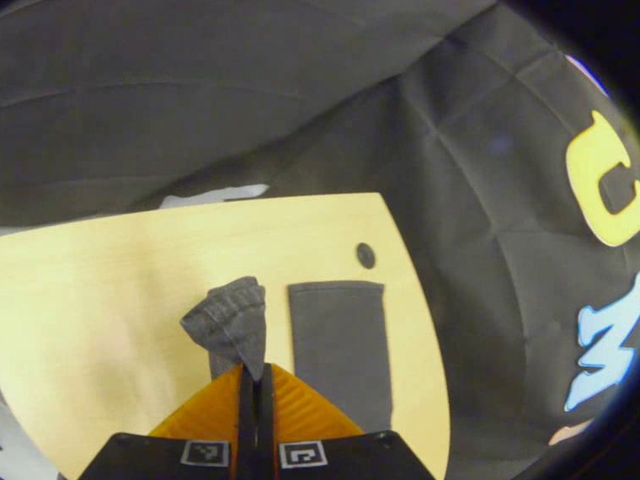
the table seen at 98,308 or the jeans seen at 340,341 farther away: the jeans
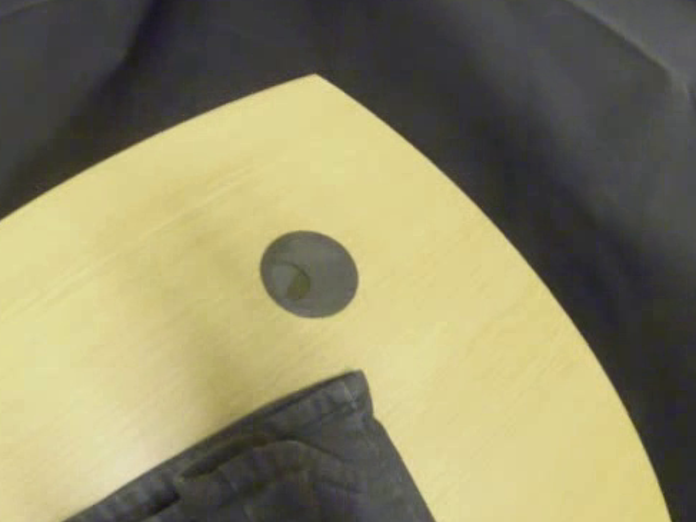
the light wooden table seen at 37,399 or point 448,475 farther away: point 448,475
